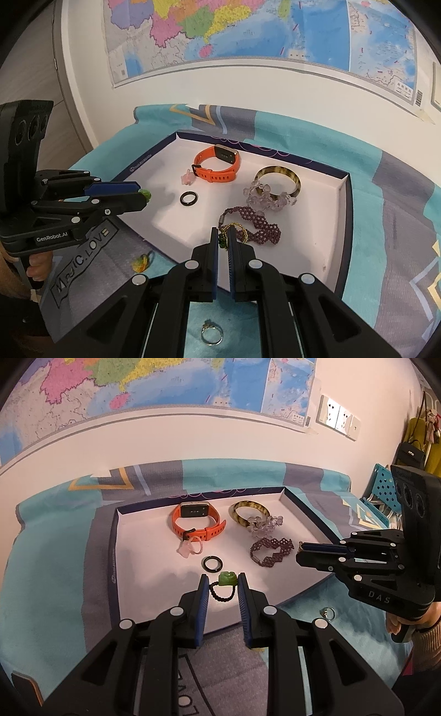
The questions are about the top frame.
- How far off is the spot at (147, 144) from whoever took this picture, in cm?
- 34.1 cm
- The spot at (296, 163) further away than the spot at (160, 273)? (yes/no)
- yes
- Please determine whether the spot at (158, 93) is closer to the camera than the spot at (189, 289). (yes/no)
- no
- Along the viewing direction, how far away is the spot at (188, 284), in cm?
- 6.8 cm
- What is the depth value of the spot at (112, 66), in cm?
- 42.6 cm
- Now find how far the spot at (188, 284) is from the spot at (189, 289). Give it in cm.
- 0.3 cm
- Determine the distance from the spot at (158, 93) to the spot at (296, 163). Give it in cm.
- 42.8 cm
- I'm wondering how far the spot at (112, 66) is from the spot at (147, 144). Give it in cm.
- 48.4 cm
